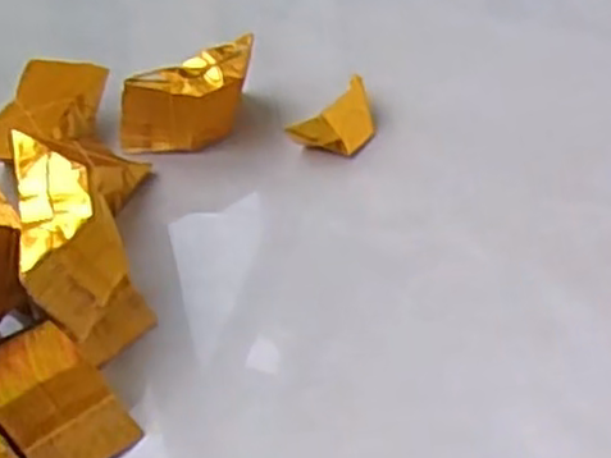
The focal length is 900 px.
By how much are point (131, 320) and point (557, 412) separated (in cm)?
20.8

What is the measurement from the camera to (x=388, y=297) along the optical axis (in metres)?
0.450

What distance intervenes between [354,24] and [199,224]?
0.710 feet

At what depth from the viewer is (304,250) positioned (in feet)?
1.566

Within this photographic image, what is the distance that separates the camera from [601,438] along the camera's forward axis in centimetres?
39.5

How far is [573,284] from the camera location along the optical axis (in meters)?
0.457

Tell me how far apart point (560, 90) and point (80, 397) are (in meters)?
0.359

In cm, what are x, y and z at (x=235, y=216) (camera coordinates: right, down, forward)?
(-3.9, -0.7, 50.5)

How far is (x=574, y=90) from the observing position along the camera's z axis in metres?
0.576

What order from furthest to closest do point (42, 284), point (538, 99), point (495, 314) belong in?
point (538, 99) → point (495, 314) → point (42, 284)

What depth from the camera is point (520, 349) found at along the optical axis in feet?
1.402

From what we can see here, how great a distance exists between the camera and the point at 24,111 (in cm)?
52.1

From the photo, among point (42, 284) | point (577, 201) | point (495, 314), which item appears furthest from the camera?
point (577, 201)

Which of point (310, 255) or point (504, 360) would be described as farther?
point (310, 255)

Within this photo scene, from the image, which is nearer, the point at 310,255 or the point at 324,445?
the point at 324,445

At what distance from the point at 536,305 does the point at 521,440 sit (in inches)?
3.13

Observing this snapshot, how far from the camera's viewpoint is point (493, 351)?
0.426 metres

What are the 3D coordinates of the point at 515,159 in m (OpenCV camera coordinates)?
(0.126, -0.042, 0.529)

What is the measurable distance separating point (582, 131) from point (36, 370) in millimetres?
346

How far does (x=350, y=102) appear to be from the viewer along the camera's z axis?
0.542 metres

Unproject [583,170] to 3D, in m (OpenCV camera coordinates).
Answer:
(0.165, -0.034, 0.521)

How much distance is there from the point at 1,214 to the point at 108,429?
0.115 metres

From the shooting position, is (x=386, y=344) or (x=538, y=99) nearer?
(x=386, y=344)
